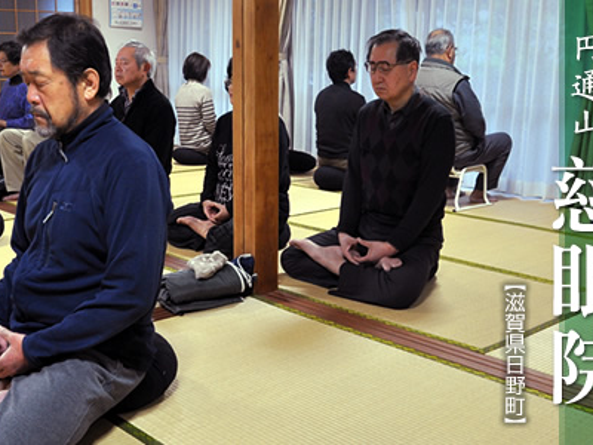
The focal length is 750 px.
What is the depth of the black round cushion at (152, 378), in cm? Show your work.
Opposite edges: (159, 333), (114, 415)
Actual size ≈ 25.5 cm
Size in pixels = √((159 − 114)² + (415 − 333)²) = 94 px
Depth = focal length × actual size ÷ size in pixels = 750 × 25.5 ÷ 94 = 203.5 cm
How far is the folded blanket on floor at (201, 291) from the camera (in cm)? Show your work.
Opposite edges: (158, 296), (256, 277)
Actual size ≈ 39.6 cm
Size in pixels = √((256 − 158)² + (296 − 277)²) = 100 px
Depth = focal length × actual size ÷ size in pixels = 750 × 39.6 ÷ 100 = 297.0 cm
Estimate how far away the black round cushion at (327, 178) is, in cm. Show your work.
Opposite edges: (312, 177), (345, 177)
Actual size ≈ 25.1 cm
Size in pixels = 345 − 312 = 33 px
Depth = focal length × actual size ÷ size in pixels = 750 × 25.1 ÷ 33 = 570.5 cm
